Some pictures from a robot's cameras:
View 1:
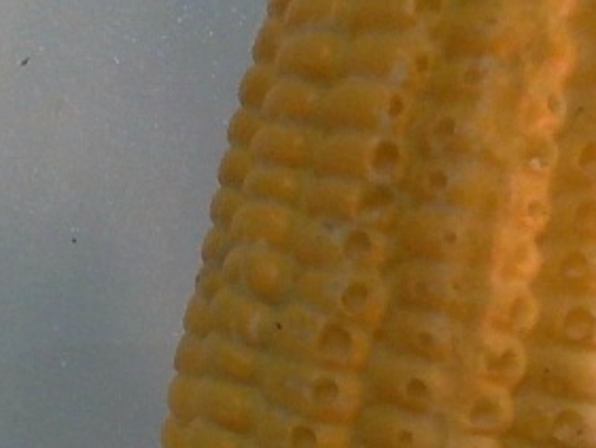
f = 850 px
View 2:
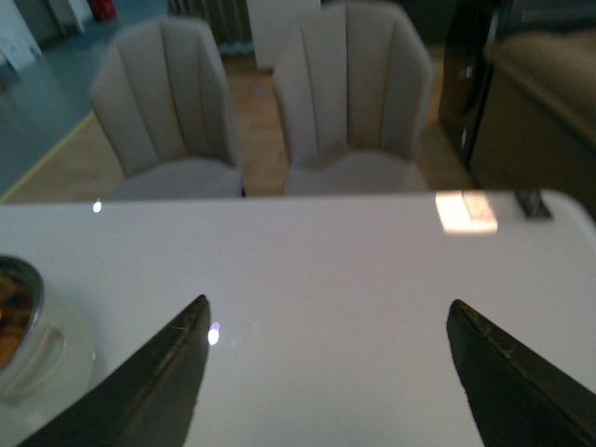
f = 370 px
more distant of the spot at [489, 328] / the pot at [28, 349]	pot at [28, 349]
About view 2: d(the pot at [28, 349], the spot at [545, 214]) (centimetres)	75.1
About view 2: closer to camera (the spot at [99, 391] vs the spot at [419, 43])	spot at [99, 391]
